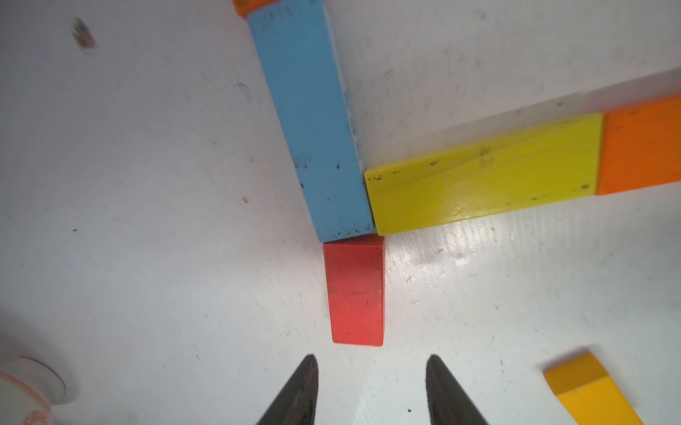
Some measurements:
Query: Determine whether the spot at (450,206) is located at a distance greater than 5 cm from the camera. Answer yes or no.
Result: Yes.
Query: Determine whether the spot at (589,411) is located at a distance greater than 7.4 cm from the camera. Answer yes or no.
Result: Yes.
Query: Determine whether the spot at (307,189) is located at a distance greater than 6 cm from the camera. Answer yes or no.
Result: Yes.
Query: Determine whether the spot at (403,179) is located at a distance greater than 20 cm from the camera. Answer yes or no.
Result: No.
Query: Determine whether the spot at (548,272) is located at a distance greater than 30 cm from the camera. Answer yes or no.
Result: No.
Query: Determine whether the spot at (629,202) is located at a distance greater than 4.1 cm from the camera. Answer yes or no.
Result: Yes.
